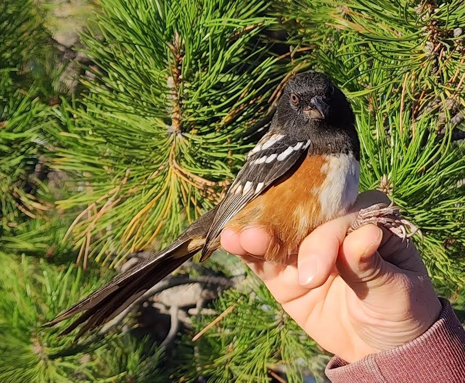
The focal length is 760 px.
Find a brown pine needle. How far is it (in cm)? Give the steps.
Location: (213, 323)
Edges: (192, 341), (235, 305)
Size in pixels = √((235 - 192)² + (341 - 305)²) = 56 px
True size ≈ 2.8 cm
Depth = focal length × true size / size in pixels = 760 × 2.8 / 56 = 38.0 cm
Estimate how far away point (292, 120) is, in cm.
33.5
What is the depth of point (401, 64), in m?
0.323
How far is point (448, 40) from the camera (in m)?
0.315
